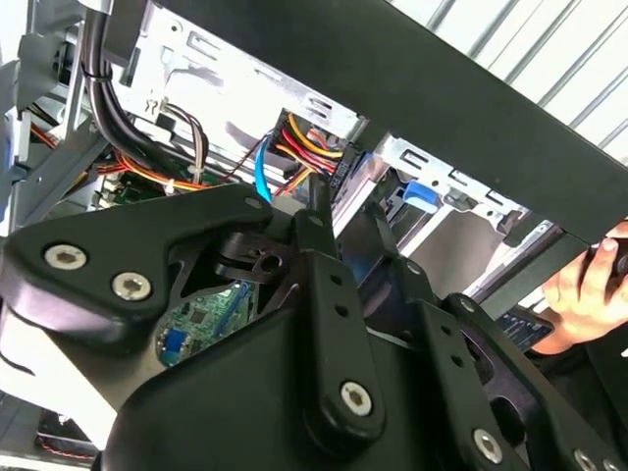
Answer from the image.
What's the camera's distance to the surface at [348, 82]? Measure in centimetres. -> I'd estimate 13.8 centimetres.
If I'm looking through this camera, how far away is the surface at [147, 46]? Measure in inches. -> The camera is 9.0 inches from the surface at [147, 46].
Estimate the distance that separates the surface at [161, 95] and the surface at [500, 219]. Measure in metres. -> I get 0.215 metres.
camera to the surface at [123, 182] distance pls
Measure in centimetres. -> 32.5 centimetres from the camera.
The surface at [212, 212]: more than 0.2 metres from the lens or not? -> no
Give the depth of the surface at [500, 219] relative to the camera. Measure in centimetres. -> Approximately 19.3 centimetres.
